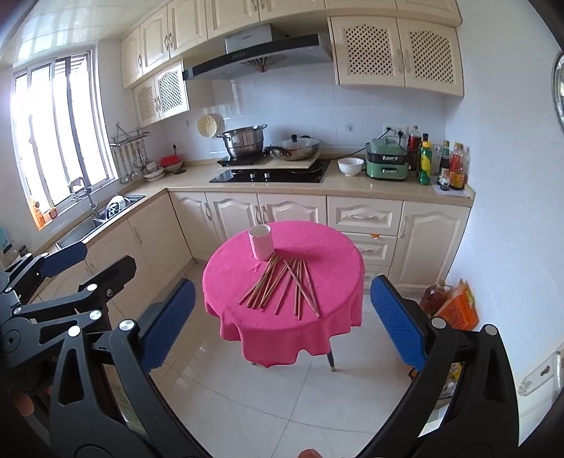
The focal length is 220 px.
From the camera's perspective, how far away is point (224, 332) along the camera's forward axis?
1.918 feet

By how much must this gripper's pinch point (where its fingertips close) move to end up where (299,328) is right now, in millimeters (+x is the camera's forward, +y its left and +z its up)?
(394, -41, -260)

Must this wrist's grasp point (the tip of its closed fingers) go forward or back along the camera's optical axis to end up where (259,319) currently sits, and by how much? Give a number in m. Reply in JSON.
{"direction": "forward", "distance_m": 0.426}

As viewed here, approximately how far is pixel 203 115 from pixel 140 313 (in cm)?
172.3

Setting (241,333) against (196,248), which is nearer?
(241,333)

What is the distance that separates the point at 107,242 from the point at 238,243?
93.5 centimetres

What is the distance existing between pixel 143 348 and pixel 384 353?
1.296 meters

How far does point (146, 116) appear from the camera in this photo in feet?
5.132

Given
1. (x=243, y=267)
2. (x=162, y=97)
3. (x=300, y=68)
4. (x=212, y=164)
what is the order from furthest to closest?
(x=212, y=164) → (x=162, y=97) → (x=300, y=68) → (x=243, y=267)

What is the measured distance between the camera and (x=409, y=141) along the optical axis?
45.40 inches

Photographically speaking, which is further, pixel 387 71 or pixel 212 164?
pixel 212 164

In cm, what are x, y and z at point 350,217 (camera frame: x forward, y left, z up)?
(112.0, -35.4, -0.4)

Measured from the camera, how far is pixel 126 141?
1.529 m

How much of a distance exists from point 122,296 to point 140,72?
1.775 metres

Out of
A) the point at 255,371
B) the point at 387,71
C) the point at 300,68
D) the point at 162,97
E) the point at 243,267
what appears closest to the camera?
the point at 243,267

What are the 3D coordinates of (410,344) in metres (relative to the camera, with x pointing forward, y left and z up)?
(0.068, -0.053, -0.054)

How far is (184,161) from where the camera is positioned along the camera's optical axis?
206.9 cm

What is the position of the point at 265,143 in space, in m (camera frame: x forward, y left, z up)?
(1.681, 0.145, 0.588)

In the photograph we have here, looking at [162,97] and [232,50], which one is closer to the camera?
[232,50]

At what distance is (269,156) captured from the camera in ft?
4.915

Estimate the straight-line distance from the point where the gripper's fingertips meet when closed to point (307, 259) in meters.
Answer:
0.654

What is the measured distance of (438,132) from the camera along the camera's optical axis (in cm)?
115.4

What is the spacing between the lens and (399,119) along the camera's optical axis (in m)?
1.230

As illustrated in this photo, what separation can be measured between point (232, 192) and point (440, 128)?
1.495 meters

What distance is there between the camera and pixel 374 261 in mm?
1206

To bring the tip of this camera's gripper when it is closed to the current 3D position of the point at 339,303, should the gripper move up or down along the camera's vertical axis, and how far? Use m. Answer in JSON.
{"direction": "down", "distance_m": 0.211}

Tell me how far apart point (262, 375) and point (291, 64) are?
76.82 inches
